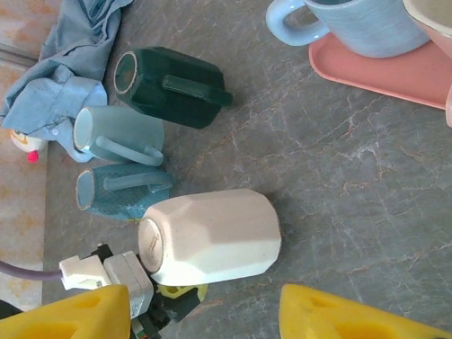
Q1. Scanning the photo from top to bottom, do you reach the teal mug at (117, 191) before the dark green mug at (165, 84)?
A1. no

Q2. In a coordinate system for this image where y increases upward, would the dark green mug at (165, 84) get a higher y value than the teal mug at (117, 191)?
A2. yes

